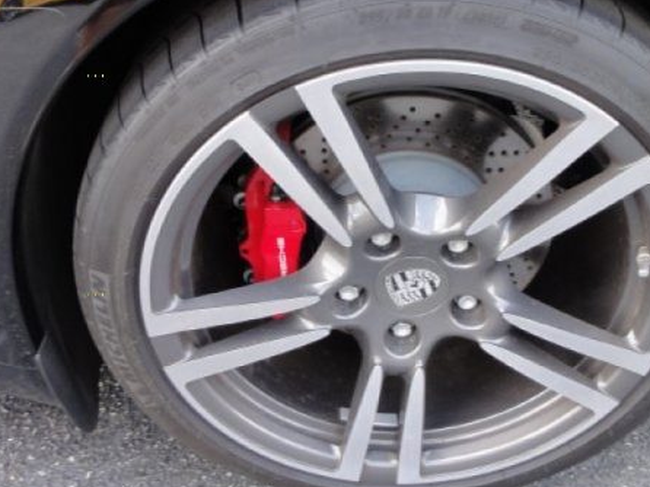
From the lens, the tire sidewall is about 4 feet away.
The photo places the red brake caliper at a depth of 5 feet.
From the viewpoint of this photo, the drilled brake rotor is 4 feet away.
